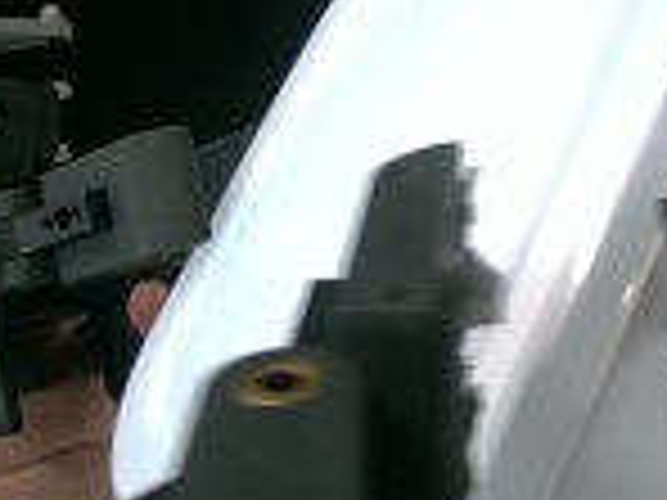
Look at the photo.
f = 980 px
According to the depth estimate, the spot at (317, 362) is 3.1 inches from the camera.
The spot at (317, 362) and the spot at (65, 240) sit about 5.8 inches from each other.
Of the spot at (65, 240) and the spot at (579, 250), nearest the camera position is the spot at (579, 250).
